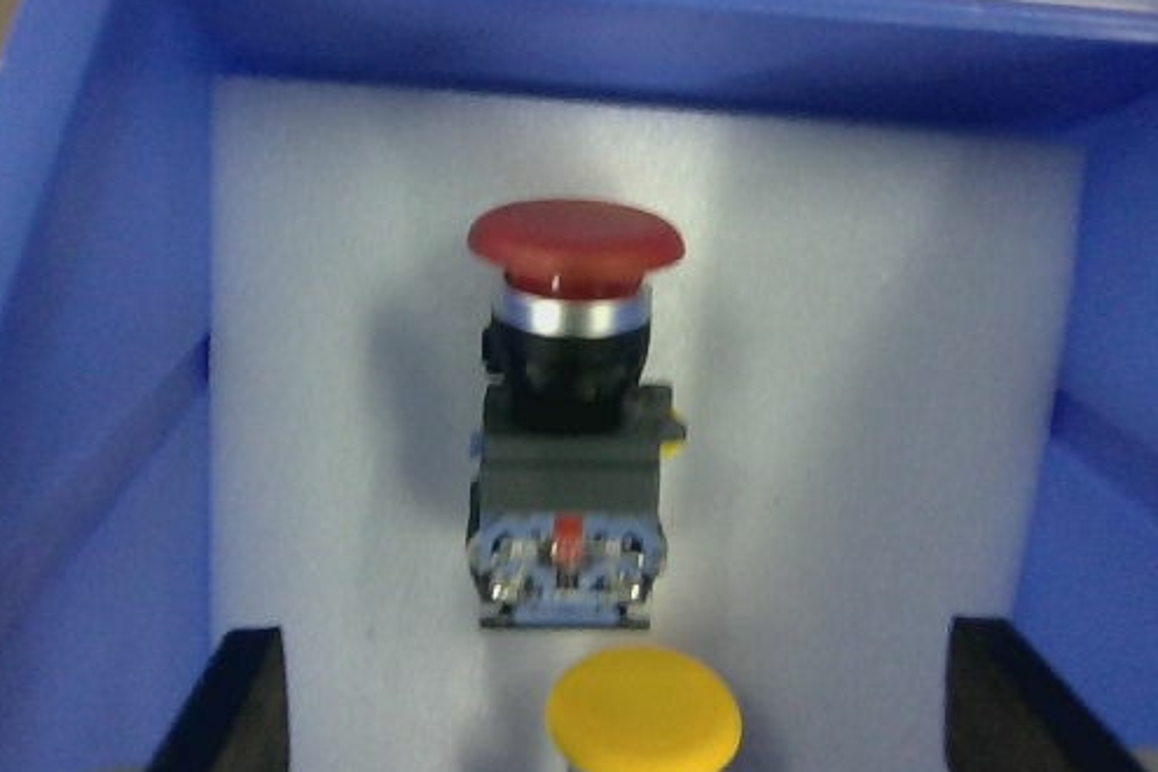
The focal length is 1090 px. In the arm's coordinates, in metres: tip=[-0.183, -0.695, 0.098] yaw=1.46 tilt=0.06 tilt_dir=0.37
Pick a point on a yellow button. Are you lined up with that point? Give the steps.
Yellow button: pixel (644, 719)
Where the gripper would land: (590, 539)
Gap right in the image ≈ 0.011 m
Gap up in the image ≈ -0.042 m
Image right, in the arm's axes = (cos(yaw), sin(yaw)) = (cos(1.46), sin(1.46)) = (0.111, 0.994)
Image up, in the arm's axes = (-sin(yaw), cos(yaw)) = (-0.994, 0.111)
Move = gap right * image right + gap up * image up = 0.011 * (0.111, 0.994) + (-0.042) * (-0.994, 0.111) = (0.043, 0.006) m
New position = tip + move = (-0.183, -0.695) + (0.043, 0.006) = (-0.140, -0.689) m
Length of the move = sqrt(0.043^2 + 0.006^2) = 0.043 m
Lined up (within 0.02 m)? 0.043 >= 0.02, so no
